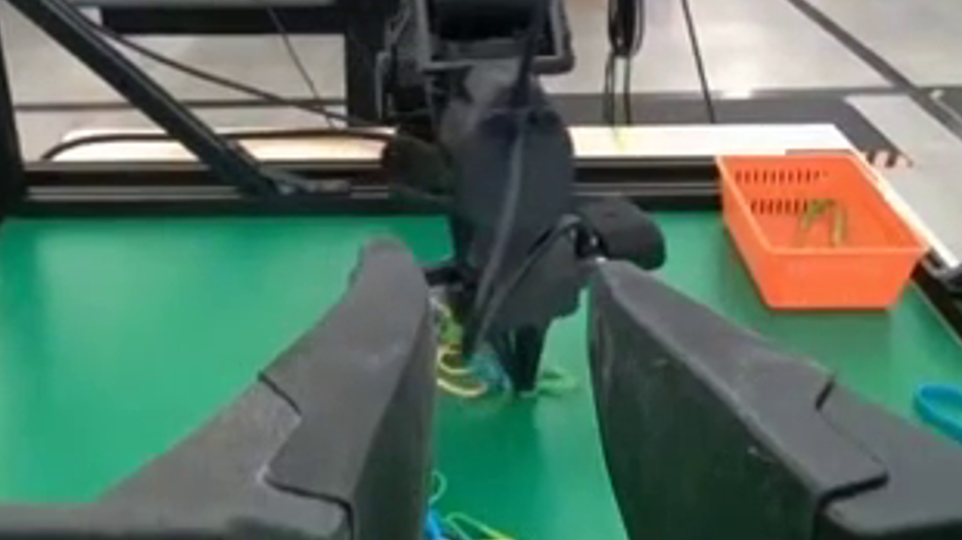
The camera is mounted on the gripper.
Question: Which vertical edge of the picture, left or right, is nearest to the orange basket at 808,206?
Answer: right

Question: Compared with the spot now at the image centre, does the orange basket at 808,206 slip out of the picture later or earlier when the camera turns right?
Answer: later

